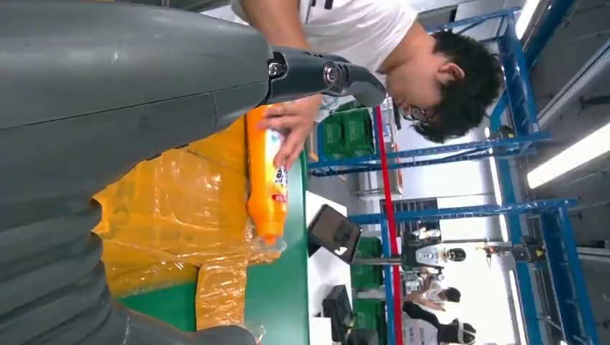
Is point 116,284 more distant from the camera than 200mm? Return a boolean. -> true
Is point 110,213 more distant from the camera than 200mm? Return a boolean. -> true
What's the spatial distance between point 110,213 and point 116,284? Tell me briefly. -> Estimated: 77mm.
